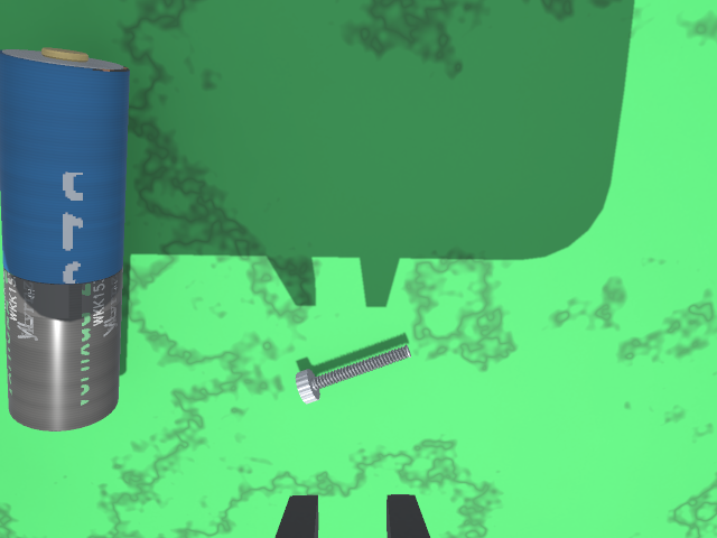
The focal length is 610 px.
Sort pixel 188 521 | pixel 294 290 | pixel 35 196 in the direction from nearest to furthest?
pixel 35 196
pixel 294 290
pixel 188 521

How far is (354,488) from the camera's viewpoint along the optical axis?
0.15m

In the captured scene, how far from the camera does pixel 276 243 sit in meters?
0.13

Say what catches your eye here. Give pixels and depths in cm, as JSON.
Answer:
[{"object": "battery", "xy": [63, 233], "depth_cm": 10.7}, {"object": "bolt", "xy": [344, 373], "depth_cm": 13.3}]

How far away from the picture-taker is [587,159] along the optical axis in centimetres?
12.1

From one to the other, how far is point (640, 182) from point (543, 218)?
0.065 feet

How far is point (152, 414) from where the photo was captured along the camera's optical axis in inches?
5.62

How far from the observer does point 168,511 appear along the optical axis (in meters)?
0.15

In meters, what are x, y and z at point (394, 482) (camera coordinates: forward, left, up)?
(0.148, -0.009, -0.052)

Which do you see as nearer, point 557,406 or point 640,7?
point 640,7

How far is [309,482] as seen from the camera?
5.86 inches

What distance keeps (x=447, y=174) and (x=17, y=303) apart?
3.34 inches

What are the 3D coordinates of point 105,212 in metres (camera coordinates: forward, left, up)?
(0.110, 0.046, 0.010)

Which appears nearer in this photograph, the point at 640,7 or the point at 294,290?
the point at 640,7

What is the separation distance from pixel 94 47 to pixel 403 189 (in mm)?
65

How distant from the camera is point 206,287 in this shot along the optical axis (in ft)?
0.43

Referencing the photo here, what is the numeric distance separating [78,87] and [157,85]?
20 mm

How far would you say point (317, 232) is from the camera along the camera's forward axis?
127 millimetres
